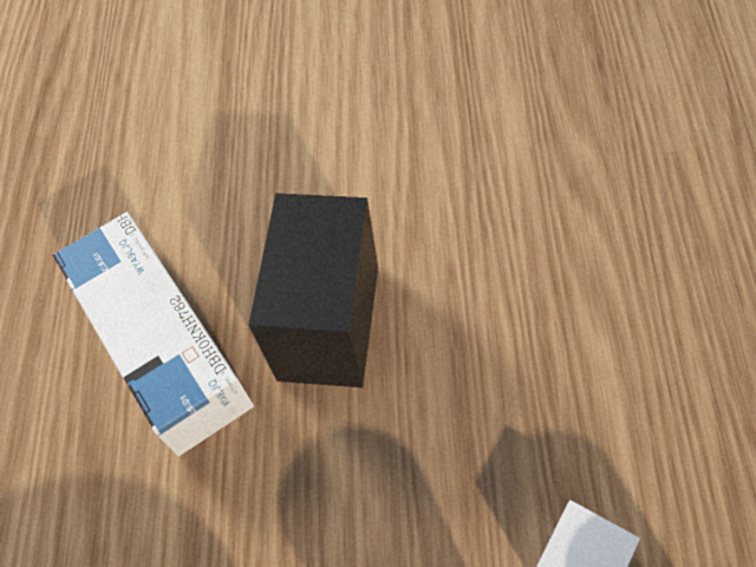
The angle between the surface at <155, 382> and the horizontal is 0°.
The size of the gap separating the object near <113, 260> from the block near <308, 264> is 19mm.
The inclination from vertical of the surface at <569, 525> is 90°.
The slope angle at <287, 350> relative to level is 90°.
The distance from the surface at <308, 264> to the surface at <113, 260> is 129mm.
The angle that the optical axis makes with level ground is 61°.
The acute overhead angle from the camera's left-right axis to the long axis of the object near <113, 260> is 55°.
